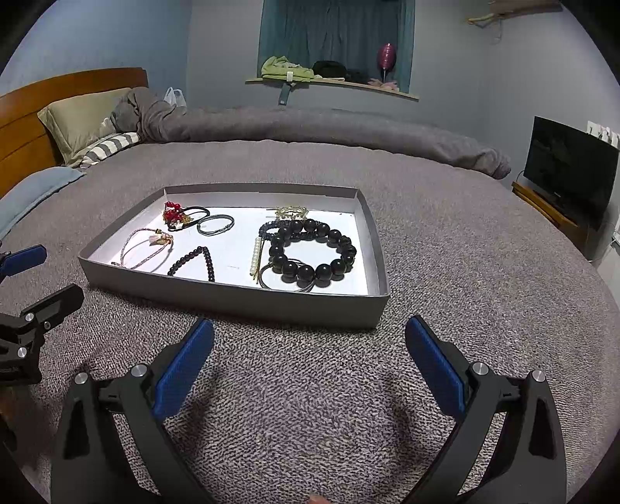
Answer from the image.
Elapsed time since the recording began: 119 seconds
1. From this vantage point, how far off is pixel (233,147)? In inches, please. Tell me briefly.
The z-distance from the camera to pixel (233,147) is 24.9 in.
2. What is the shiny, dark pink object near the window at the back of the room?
A balloon
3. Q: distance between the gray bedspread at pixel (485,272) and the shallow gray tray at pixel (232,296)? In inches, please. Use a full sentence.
The direct distance between the gray bedspread at pixel (485,272) and the shallow gray tray at pixel (232,296) works out to 9.7 in.
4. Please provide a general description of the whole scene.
The photo shows a bedroom in which a shallow box of bracelets and other small accessories rests on a large bed with a gray cover. Black gripper parts with blue pads are visible in the foreground. Behind the bed are a curtained window with items on its sill and a dark television to the right.
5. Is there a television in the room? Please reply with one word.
Yes
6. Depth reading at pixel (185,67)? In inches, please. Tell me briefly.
The depth of pixel (185,67) is 61.0 in.
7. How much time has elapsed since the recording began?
119 seconds
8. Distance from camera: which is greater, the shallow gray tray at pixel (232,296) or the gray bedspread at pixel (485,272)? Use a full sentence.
Ranking the shallow gray tray at pixel (232,296) and the gray bedspread at pixel (485,272) by depth, the farther comes out as the gray bedspread.
